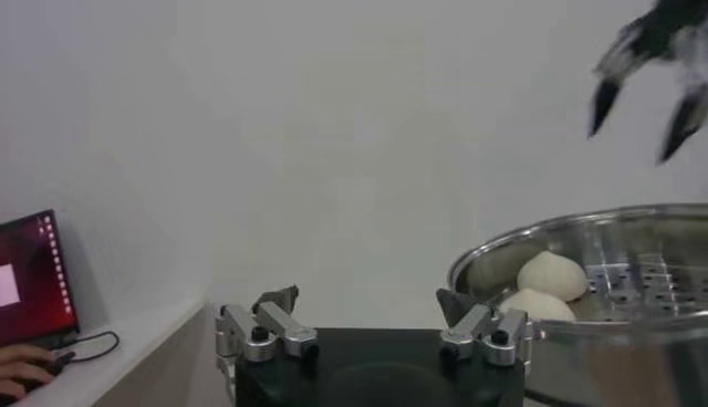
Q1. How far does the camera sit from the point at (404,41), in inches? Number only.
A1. 25.5

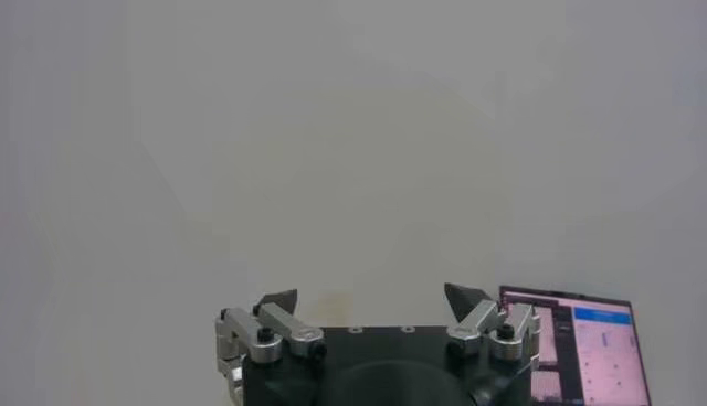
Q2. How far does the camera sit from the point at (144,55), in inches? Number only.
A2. 27.2

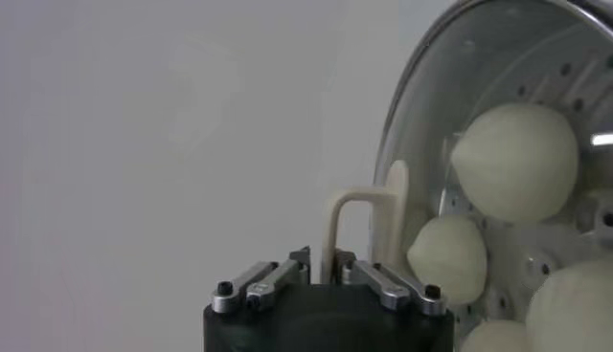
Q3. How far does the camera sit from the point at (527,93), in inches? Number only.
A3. 8.4

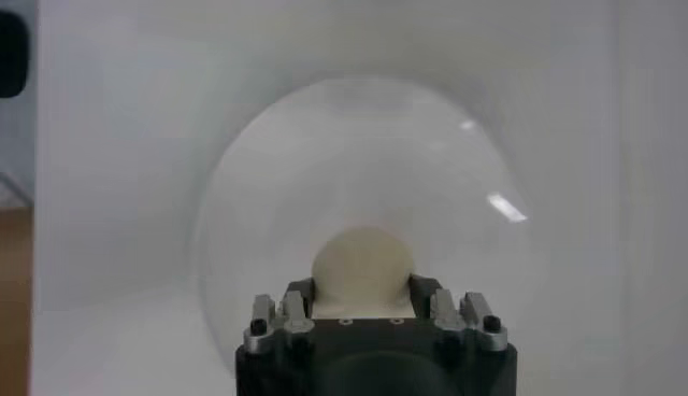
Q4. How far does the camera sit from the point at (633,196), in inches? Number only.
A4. 17.2

